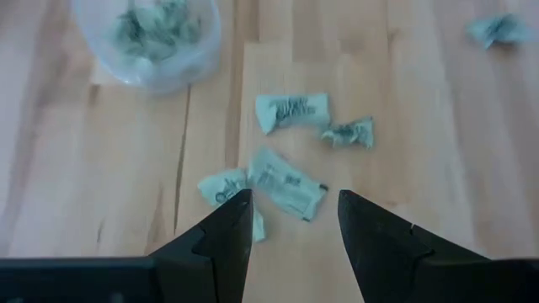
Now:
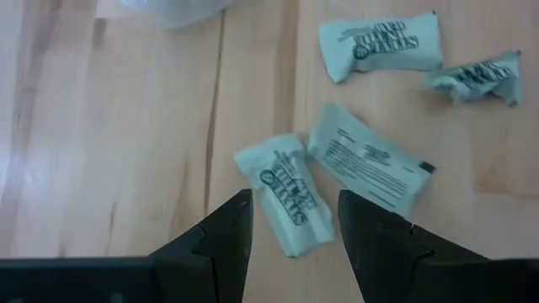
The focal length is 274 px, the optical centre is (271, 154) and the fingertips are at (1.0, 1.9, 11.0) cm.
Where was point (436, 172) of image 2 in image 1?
[329, 191]
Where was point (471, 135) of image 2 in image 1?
[347, 167]
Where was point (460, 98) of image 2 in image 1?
[336, 144]
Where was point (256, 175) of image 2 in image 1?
[212, 196]
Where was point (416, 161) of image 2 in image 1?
[316, 184]
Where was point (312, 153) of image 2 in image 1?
[251, 180]
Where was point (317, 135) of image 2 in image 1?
[253, 169]
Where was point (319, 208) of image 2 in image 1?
[255, 217]
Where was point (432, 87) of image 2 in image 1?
[322, 138]
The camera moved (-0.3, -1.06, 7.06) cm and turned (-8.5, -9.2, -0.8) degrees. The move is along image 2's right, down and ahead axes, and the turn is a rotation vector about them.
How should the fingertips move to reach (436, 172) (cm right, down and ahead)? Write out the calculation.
Match in image 1: (329, 191)
Lens distortion: small
With the camera's turn undone = (329, 191) rotated by (8.5, 9.2, 0.8) degrees = (376, 152)
Parallax in x = 376 − 436 = -60 px
Pixels from centre = 376 − 271 = 105 px
Depth = (focal length × move right − pixels from centre × move ahead) / parallax = (274 × (-0.3) − 105 × 7.06) / (-60) = (-82.2 − 741.3) / (-60) = -823.5 / (-60) = 13.7 cm
Right of the camera = (x − centre x) × depth / focal length = (436 − 271) × 13.7 / 274 = 8.2 cm
Down from the camera = (y − centre y) × depth / focal length = (172 − 154) × 13.7 / 274 = 0.9 cm
Offset = (right, down, depth) − fingertips = (8.2, 0.9, 13.7) − (1.0, 1.9, 11.0) = (7.2, -1.0, 2.7) cm
Between the fingers? no
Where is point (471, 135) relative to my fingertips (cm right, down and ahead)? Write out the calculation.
Match in image 1: (347, 167)
Lens distortion: small
With the camera's turn undone = (347, 167) rotated by (8.5, 9.2, 0.8) degrees = (398, 127)
Parallax in x = 398 − 471 = -73 px
Pixels from centre = 398 − 271 = 127 px
Depth = (focal length × move right − pixels from centre × move ahead) / parallax = (274 × (-0.3) − 127 × 7.06) / (-73) = (-82.2 − 896.62) / (-73) = -978.82 / (-73) = 13.4 cm
Right of the camera = (x − centre x) × depth / focal length = (471 − 271) × 13.4 / 274 = 9.8 cm
Down from the camera = (y − centre y) × depth / focal length = (135 − 154) × 13.4 / 274 = -0.9 cm
Offset = (right, down, depth) − fingertips = (9.8, -0.9, 13.4) − (1.0, 1.9, 11.0) = (8.8, -2.8, 2.4) cm
Between the fingers? no
